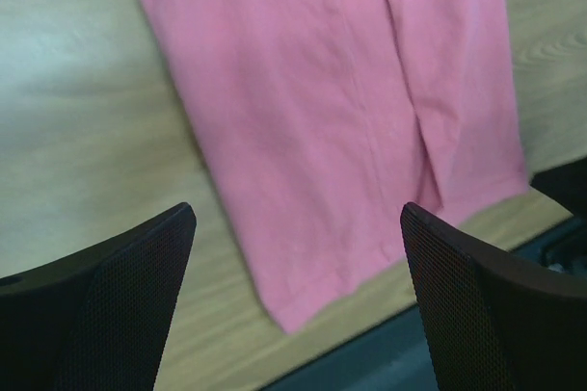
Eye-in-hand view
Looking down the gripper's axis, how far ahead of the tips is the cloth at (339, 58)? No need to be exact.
0.13 m

